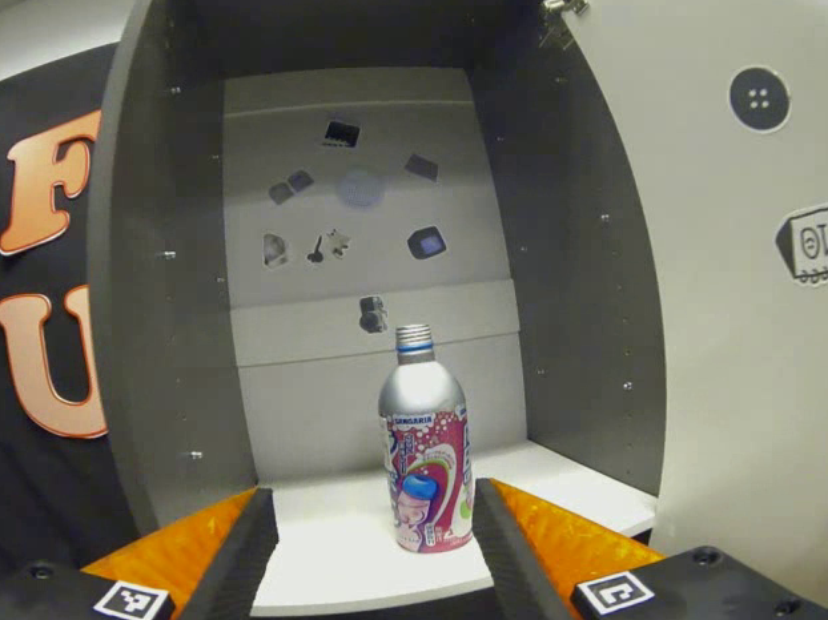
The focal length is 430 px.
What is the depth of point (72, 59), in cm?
66.2
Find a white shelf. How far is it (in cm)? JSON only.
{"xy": [341, 559], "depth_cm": 28.6}
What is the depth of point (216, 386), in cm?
38.5
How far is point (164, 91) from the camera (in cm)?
27.7
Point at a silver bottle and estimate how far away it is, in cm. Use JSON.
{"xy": [427, 451], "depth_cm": 27.6}
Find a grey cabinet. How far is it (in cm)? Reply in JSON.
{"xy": [156, 252], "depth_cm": 27.1}
